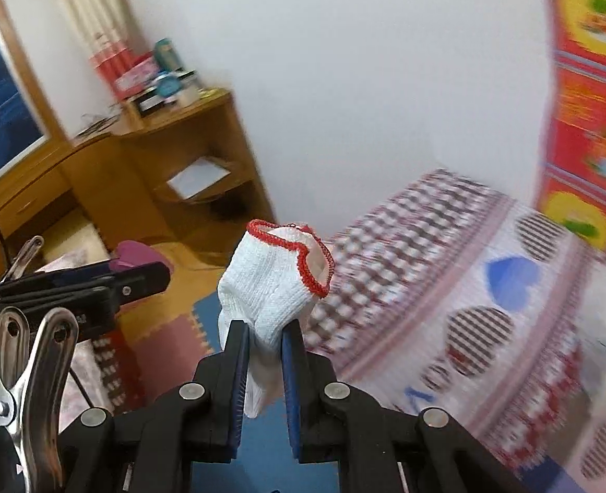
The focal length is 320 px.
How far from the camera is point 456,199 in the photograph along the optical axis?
421 millimetres

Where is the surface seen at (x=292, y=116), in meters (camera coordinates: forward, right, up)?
(0.809, -0.022, 0.345)

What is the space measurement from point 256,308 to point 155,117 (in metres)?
1.261

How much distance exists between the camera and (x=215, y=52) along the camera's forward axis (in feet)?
3.033

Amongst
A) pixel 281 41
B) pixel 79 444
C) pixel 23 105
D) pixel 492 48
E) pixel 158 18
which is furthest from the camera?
pixel 23 105

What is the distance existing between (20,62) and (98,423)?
7.584 ft

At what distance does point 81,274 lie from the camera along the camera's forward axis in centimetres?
15.4

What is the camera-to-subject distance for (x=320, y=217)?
103.4 centimetres

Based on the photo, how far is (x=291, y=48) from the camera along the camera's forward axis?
62.2cm

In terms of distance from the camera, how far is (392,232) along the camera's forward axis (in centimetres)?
40.8

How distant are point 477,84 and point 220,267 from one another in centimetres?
142.8

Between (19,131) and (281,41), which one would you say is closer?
(281,41)

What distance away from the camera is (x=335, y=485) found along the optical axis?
77.5 centimetres

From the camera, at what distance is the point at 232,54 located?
0.852 meters

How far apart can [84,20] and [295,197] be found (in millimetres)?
1628

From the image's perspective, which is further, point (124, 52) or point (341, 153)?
point (124, 52)

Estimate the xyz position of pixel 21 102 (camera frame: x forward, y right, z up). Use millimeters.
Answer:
(1333, -1809, 967)
